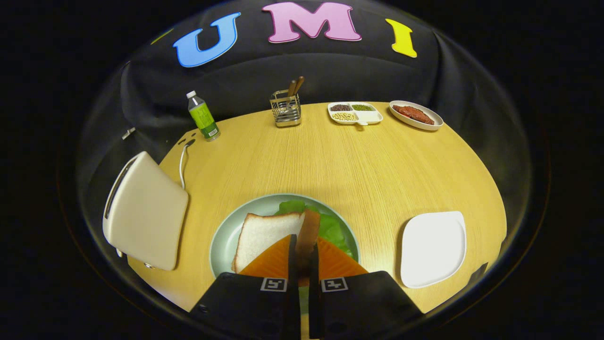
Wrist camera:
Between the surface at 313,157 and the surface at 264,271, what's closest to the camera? The surface at 264,271, it seems.
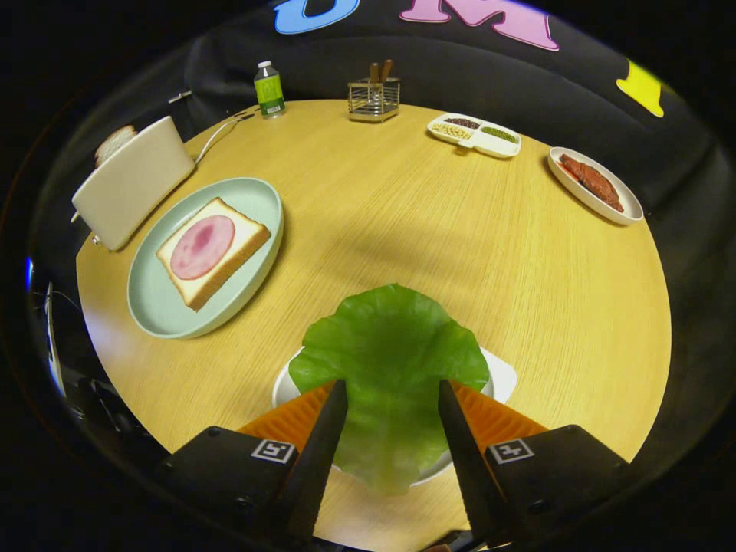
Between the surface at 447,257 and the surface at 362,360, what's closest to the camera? The surface at 362,360, it seems.
